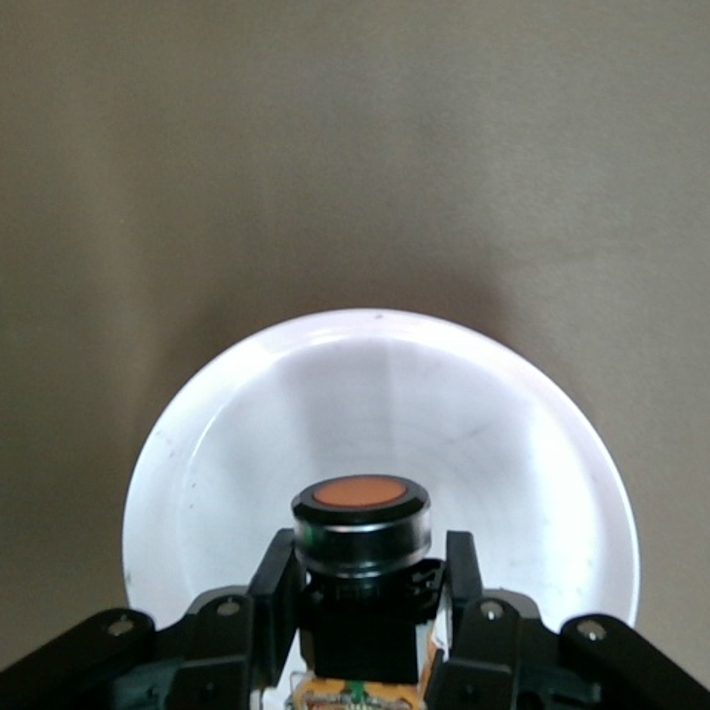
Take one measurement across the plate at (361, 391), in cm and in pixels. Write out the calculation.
Physical size ≈ 17.0 cm
Edges: (137, 467), (617, 470)
Apparent size = √((617 - 137)² + (470 - 467)²) = 480 px
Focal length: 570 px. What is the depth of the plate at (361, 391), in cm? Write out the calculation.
Depth = focal length × physical size / apparent size = 570 × 17.0 / 480 = 20.2 cm
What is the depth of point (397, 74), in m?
0.20
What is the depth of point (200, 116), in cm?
21.0
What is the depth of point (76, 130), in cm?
21.5
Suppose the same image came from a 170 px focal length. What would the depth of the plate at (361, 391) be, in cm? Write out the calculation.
Depth = focal length × physical size / apparent size = 170 × 17.0 / 480 = 6.0 cm
